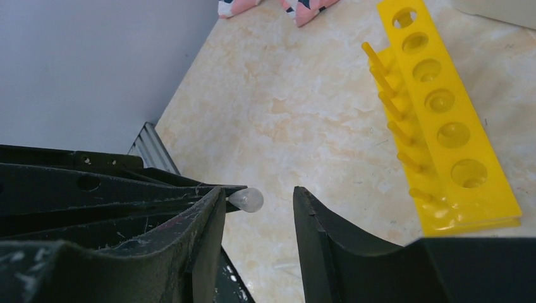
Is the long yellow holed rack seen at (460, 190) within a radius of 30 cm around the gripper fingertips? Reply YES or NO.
YES
